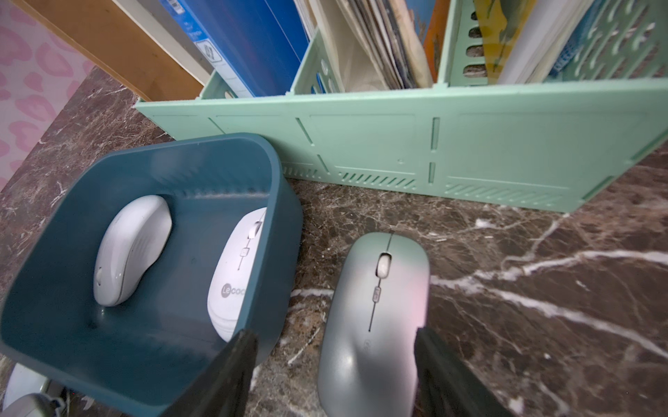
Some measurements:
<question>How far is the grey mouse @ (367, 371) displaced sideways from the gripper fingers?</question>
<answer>About 1.9 centimetres to the right.</answer>
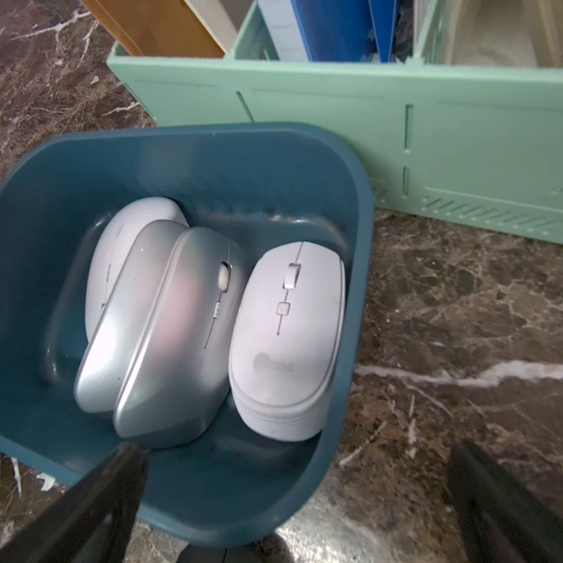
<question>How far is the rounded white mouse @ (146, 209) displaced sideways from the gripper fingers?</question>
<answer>About 10.1 centimetres to the left.</answer>
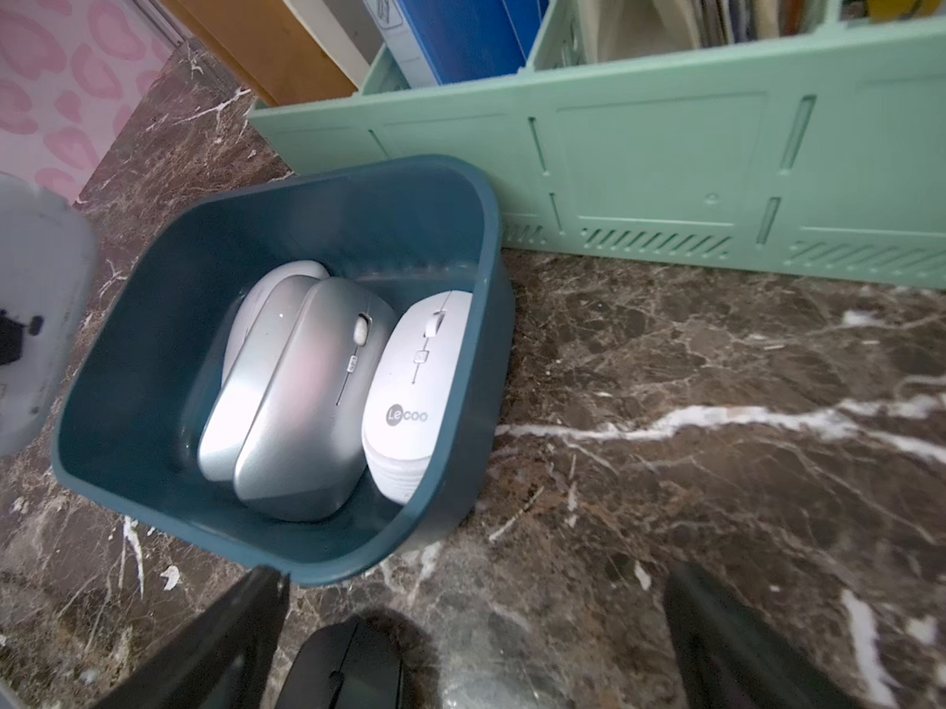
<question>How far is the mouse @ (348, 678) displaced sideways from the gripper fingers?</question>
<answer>About 4.7 centimetres to the left.</answer>
